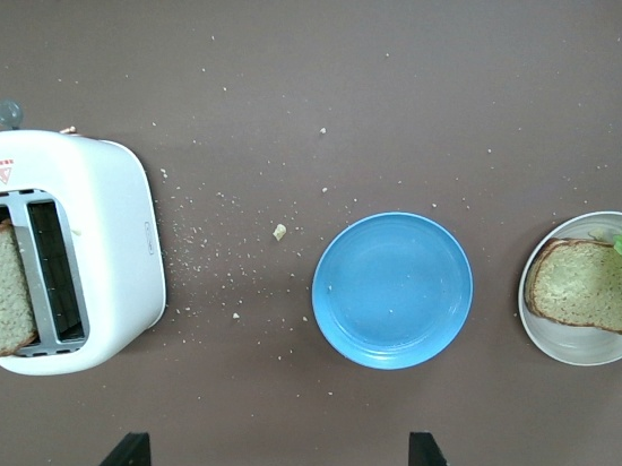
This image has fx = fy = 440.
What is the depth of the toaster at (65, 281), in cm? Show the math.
Physical span ~ 21.2 cm
Edge pixels: (31, 131), (86, 368)
Span in pixels = sqrt((86 - 31)**2 + (368 - 131)**2) = 243 px
Distance from the camera = focal length * physical span / span in pixels = 440 * 21.2 / 243 = 38.4 cm
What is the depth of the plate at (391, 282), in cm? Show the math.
Physical span ~ 19.7 cm
Edge pixels: (312, 291), (472, 291)
Span in pixels = 472 - 312 = 160 px
Distance from the camera = focal length * physical span / span in pixels = 440 * 19.7 / 160 = 54.2 cm
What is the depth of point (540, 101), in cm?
51.9
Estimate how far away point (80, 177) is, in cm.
37.5
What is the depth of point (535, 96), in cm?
51.8
